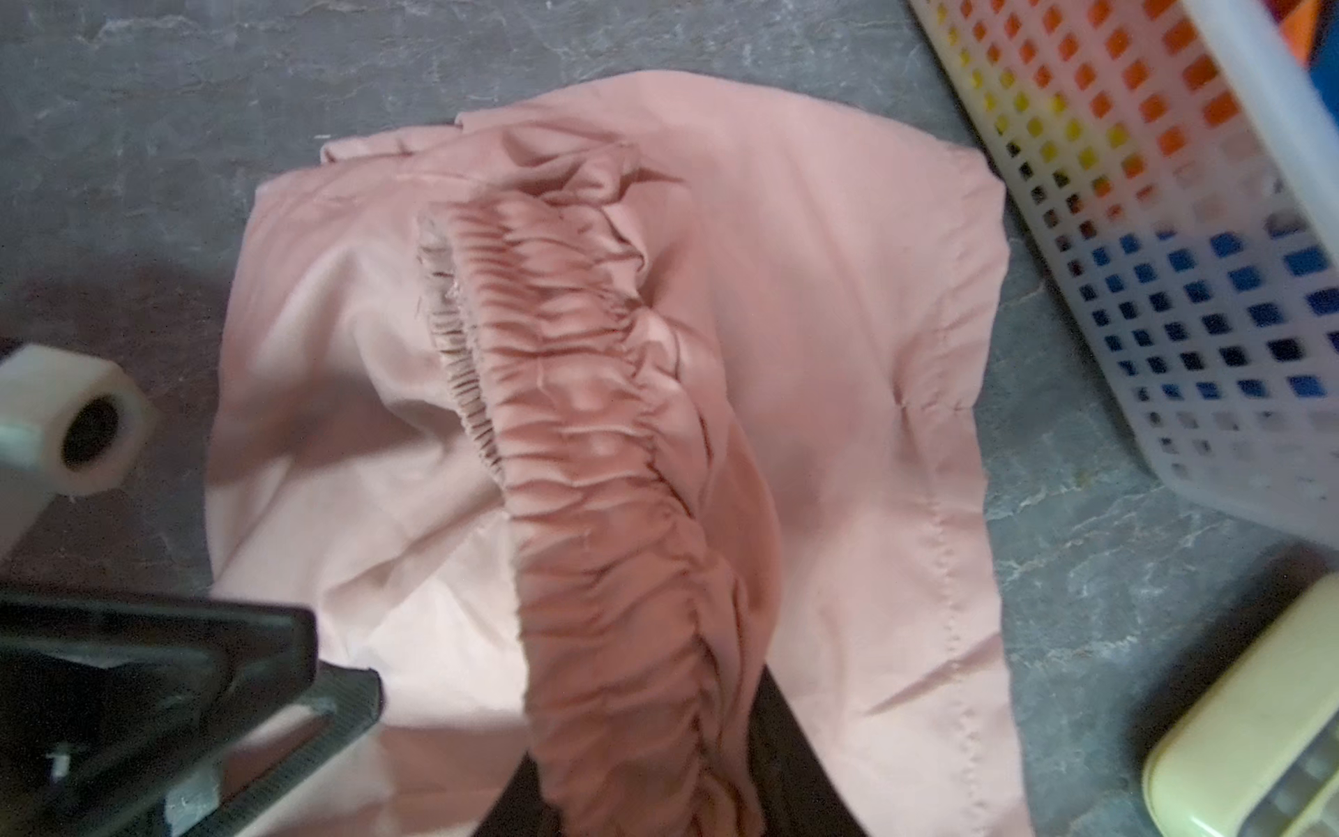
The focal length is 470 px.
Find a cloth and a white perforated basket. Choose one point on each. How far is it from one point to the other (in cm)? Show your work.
Cloth: at (783, 236), depth ≈ 19.6 cm
White perforated basket: at (1118, 114), depth ≈ 14.6 cm
Offset across the image ≈ 9.3 cm
Depth offset = 19.6 - 14.6 = 5.0 cm
Total distance = sqrt(offset across the image^2 + depth offset^2) = sqrt(9.3^2 + 5.0^2) = 10.6 cm
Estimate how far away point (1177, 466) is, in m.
0.182
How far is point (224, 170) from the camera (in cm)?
19.4
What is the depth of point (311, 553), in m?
0.165
